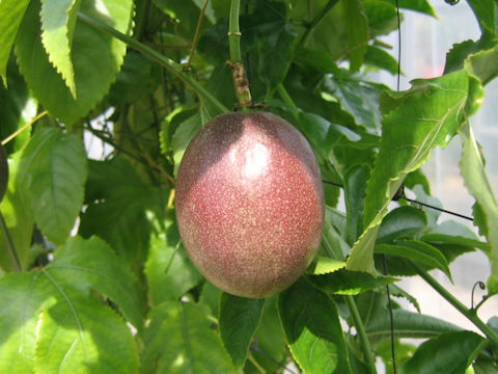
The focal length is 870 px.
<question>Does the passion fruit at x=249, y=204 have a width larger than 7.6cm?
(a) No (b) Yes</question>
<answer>a</answer>
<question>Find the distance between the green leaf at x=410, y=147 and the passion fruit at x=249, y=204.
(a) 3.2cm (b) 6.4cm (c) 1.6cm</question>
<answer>b</answer>
